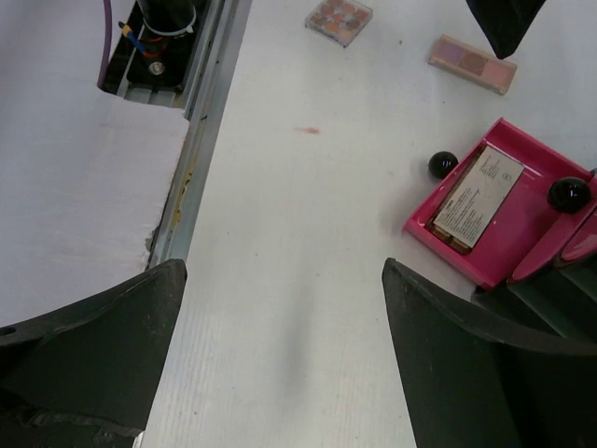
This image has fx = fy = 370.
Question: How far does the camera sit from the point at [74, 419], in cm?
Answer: Approx. 7.8 cm.

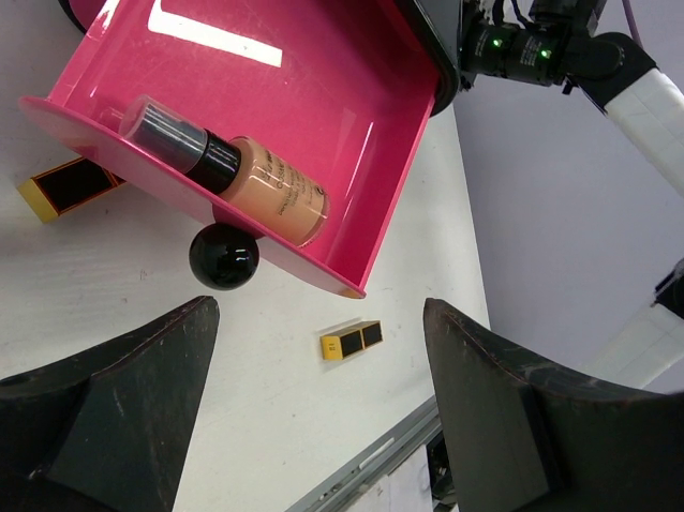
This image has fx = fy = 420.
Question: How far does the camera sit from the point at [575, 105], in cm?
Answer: Approx. 74.3 cm.

